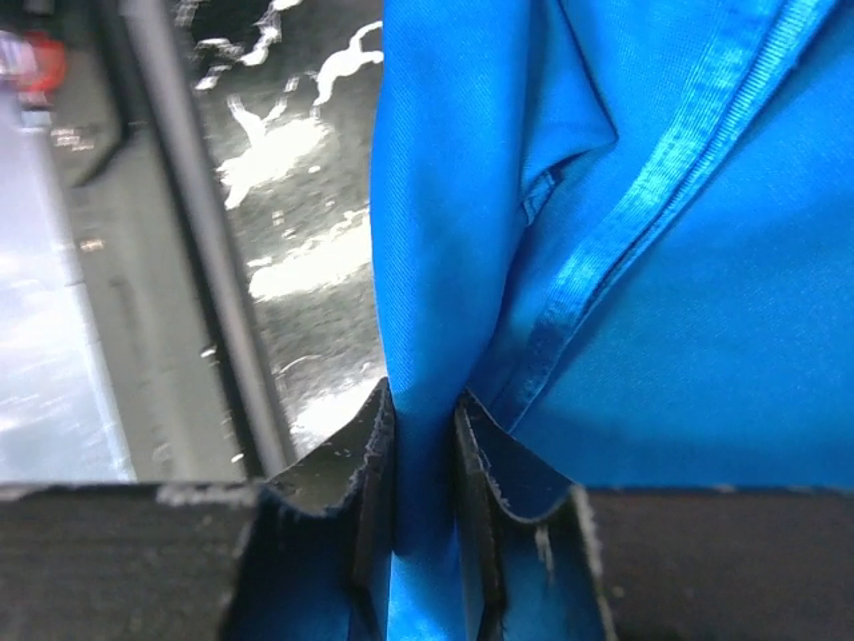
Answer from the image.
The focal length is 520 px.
I'd like the distance from the camera to the blue cloth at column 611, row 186. In centimeters, please.
=> 11 cm
The blue cloth sideways from the fingers: how far (centimeters)?
=> 4 cm to the right
